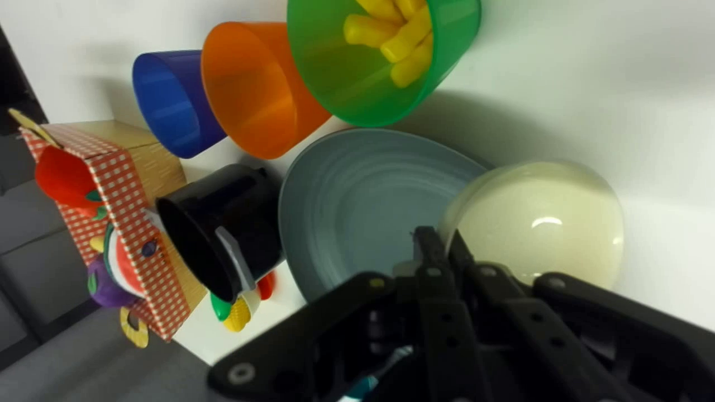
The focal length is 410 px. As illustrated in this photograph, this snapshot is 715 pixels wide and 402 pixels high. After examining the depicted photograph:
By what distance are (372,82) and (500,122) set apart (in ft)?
0.25

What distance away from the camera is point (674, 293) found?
8.49 inches

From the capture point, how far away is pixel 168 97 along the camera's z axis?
0.32m

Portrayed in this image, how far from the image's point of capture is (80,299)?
9.208 ft

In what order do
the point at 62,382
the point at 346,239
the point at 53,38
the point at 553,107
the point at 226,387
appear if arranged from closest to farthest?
the point at 226,387
the point at 553,107
the point at 346,239
the point at 53,38
the point at 62,382

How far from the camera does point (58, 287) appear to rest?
2.69 metres

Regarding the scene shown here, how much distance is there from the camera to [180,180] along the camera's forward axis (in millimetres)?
494

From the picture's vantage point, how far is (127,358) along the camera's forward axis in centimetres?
120.8

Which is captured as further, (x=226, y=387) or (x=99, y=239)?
(x=99, y=239)

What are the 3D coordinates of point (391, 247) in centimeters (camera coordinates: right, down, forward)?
(2.7, 3.8, 34.0)

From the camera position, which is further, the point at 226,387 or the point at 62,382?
the point at 62,382

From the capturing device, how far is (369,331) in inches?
4.80

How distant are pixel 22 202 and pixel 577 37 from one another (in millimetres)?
3061

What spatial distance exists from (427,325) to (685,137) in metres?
0.16

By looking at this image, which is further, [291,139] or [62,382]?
[62,382]

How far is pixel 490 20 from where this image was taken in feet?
0.67

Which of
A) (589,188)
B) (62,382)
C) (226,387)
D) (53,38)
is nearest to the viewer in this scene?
(226,387)

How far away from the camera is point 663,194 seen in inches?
7.69

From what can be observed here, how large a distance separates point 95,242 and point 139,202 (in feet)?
0.60

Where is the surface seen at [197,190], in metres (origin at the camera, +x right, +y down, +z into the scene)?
(-0.141, -0.010, 0.358)

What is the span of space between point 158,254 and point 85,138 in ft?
0.50

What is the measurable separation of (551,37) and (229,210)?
268 mm

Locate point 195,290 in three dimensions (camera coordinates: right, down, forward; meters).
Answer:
(-0.223, 0.122, 0.561)
